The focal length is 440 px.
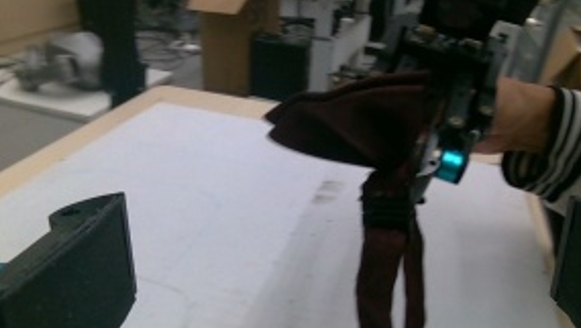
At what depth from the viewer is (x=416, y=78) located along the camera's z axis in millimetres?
139

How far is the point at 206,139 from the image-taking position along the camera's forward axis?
22.16 inches

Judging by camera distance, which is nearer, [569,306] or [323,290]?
[569,306]

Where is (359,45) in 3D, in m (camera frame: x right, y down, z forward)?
(0.417, -0.707, 2.693)

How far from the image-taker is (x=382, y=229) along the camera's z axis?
16.5cm

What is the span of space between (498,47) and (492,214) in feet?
0.805

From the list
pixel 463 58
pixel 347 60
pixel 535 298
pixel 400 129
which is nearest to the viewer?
pixel 400 129

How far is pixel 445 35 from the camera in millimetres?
267

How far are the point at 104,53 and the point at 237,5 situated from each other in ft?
3.247

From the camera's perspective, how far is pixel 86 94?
2288 millimetres

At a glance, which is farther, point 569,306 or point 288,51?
point 288,51

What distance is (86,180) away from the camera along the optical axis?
18.31 inches

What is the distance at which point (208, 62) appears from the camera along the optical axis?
2498 millimetres

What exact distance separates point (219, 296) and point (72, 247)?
0.281 m

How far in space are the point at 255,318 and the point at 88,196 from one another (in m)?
0.228

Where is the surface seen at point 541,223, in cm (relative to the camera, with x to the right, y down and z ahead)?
(25.9, 6.1, 44.9)

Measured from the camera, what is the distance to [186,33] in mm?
3507

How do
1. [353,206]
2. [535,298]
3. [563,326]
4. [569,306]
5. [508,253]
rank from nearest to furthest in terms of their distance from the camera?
1. [569,306]
2. [563,326]
3. [535,298]
4. [508,253]
5. [353,206]

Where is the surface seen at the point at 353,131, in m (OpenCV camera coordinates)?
(0.021, -0.011, 0.150)

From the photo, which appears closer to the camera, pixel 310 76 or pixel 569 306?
pixel 569 306

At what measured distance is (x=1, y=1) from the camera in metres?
2.728

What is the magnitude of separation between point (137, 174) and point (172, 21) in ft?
11.136

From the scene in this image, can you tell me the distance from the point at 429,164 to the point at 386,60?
0.072 m
